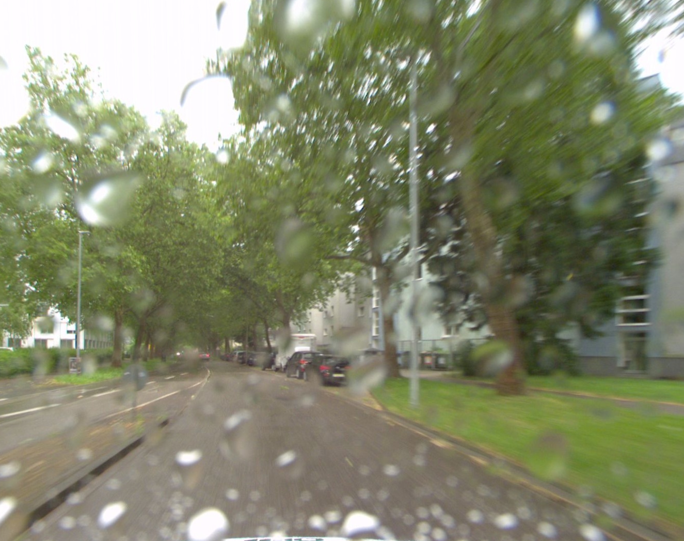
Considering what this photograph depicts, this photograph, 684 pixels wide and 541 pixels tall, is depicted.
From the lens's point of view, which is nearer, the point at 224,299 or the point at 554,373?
the point at 554,373

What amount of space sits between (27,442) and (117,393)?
10639 mm

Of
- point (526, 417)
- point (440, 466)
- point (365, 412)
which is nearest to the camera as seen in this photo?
point (440, 466)

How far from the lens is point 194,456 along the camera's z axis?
654 cm

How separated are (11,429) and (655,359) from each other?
32.5 meters

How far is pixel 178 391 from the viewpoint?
58.8 feet

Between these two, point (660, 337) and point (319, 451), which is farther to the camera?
point (660, 337)

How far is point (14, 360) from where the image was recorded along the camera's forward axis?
2745 cm

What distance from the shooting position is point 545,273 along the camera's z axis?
76.9ft

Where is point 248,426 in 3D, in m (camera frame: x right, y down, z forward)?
(-1.87, 3.02, 9.42)

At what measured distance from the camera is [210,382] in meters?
22.8

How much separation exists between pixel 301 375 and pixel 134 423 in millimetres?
19170

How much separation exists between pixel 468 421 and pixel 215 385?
14424 millimetres

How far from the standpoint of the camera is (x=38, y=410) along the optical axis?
11.7 meters

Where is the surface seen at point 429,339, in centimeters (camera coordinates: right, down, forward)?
(729, 609, 4457)

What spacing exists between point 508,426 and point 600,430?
1.34 meters

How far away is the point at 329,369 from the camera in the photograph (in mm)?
22571

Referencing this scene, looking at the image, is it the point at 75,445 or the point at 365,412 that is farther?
the point at 365,412

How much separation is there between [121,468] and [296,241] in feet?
62.8

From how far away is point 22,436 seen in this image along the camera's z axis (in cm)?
771

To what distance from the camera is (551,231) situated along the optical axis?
877 inches

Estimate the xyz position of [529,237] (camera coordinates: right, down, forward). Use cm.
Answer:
(779, -120, 2314)

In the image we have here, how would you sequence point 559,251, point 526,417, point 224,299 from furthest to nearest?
1. point 224,299
2. point 559,251
3. point 526,417
